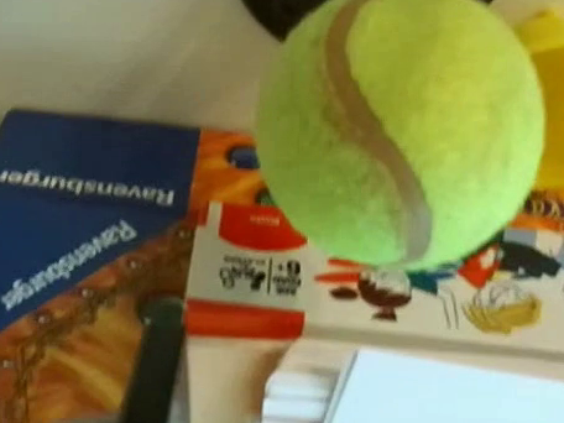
The range from the camera to the surface at (461, 194) is 0.177 meters.
Measured from the camera, the farther of the surface at (313, 160) and the surface at (553, 250) is the surface at (553, 250).
Taking depth into account, the surface at (461, 194) and the surface at (140, 106) are 0.183 meters apart.
